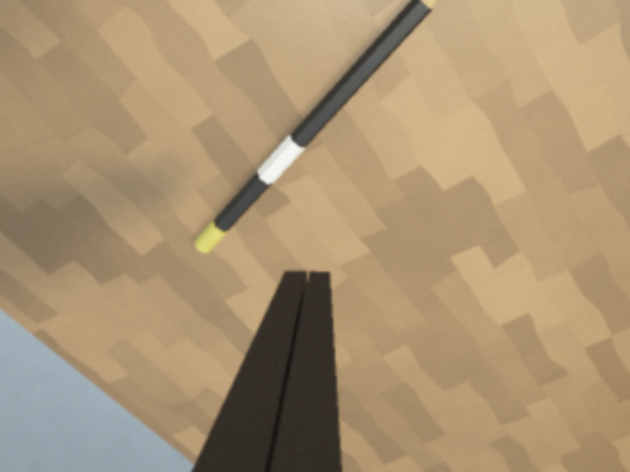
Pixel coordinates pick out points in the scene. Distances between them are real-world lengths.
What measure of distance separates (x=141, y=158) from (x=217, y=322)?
83mm

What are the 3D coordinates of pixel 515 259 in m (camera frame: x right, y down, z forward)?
(0.084, 0.009, 0.208)

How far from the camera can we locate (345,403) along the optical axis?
0.880 ft

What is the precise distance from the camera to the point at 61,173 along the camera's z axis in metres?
0.205

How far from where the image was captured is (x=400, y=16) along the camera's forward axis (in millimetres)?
151

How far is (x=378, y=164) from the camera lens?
0.619 ft

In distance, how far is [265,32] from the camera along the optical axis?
16.4 cm

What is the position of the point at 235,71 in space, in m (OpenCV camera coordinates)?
(-0.027, -0.058, 0.174)

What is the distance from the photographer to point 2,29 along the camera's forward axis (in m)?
0.174

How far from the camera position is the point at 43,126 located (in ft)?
0.637

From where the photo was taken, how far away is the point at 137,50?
0.173 m

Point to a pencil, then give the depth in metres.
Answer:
(323, 112), 0.172 metres
